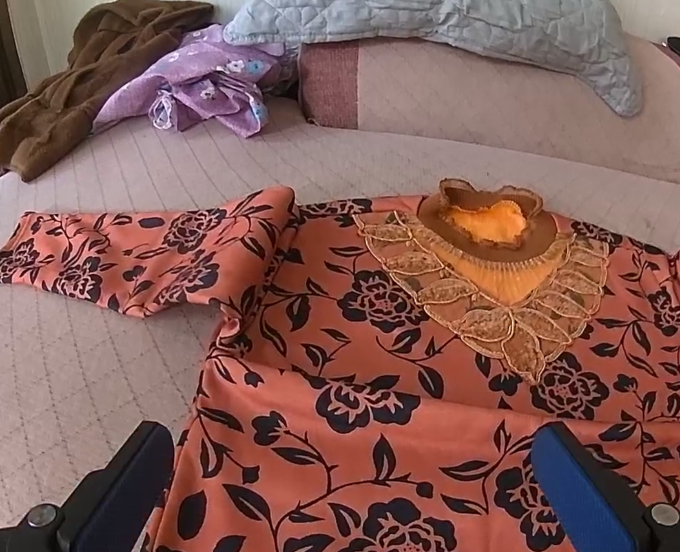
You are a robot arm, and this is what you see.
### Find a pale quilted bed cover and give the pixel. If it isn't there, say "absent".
(7,381)

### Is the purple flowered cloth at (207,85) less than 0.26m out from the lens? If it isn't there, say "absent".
No

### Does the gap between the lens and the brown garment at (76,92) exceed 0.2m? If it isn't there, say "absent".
Yes

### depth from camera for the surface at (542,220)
0.40m

